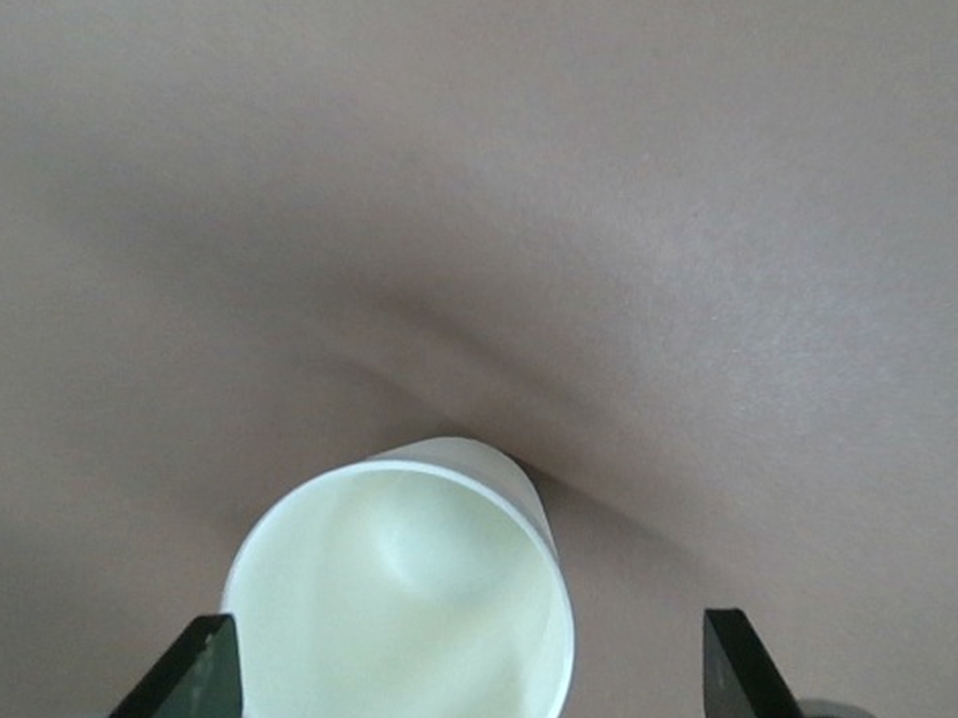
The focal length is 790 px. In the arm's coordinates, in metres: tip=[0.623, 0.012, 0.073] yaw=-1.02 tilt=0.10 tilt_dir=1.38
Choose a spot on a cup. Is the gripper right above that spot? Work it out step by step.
Cup: pixel (407, 649)
Spot straight below the gripper: (503, 525)
Error right in the picture ≈ -0.024 m
Error up in the picture ≈ -0.025 m
Picture right, in the arm's axes = (cos(yaw), sin(yaw)) = (cos(-1.02), sin(-1.02)) = (0.523, -0.852)
Picture up, in the arm's axes = (-sin(yaw), cos(yaw)) = (0.852, 0.523)
Move = error right * picture right + error up * picture up = -0.024 * (0.523, -0.852) + (-0.025) * (0.852, 0.523) = (-0.034, 0.007) m
New position = tip + move = (0.623, 0.012) + (-0.034, 0.007) = (0.589, 0.019) m
Distance to move = sqrt((-0.034)^2 + 0.007^2) = 0.035 m
Lined up (within 0.02 m)? 0.035 >= 0.02, so no
